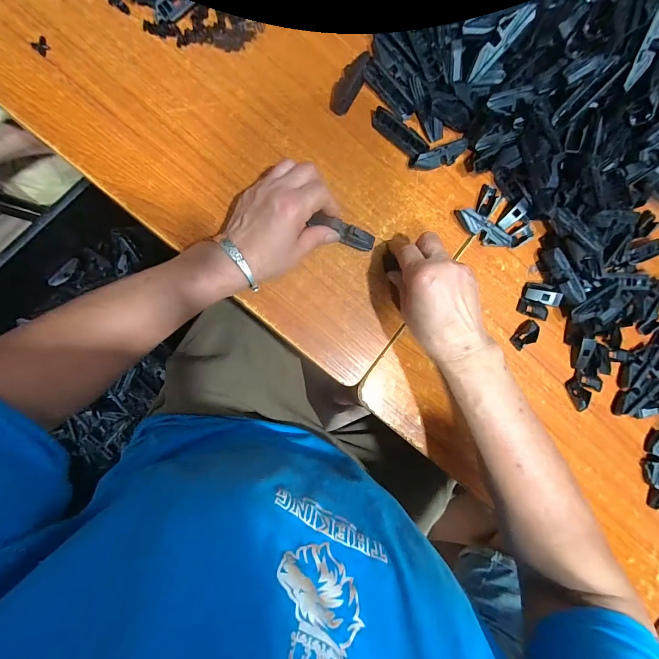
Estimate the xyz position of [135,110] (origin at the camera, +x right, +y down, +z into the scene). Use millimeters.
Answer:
(-201, -227, 330)

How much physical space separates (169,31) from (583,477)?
2.344ft

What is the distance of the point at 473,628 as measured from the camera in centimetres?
20.7

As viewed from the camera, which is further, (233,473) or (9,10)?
(9,10)

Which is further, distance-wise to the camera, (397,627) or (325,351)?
(325,351)

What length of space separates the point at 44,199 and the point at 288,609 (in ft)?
3.034

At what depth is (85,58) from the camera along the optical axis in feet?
1.067

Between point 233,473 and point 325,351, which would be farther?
point 325,351

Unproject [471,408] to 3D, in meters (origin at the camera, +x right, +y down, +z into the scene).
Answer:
(0.126, 0.070, 0.283)

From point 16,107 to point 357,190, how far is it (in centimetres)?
34.5

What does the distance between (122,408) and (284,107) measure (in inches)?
26.75

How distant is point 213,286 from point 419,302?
0.187 m

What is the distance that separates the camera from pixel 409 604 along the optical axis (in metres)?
0.203

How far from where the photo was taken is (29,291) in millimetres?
634

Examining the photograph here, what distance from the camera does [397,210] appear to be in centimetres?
37.5

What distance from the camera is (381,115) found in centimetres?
37.2

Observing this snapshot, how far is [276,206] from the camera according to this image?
0.277 metres

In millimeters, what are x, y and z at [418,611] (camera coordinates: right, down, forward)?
(56, 178, 200)

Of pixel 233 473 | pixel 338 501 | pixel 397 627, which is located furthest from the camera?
pixel 338 501

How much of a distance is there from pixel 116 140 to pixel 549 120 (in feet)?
1.501

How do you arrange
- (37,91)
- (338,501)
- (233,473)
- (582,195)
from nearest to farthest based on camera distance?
(233,473) < (338,501) < (37,91) < (582,195)

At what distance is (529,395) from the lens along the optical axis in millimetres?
398

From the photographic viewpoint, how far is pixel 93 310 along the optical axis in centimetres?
24.6
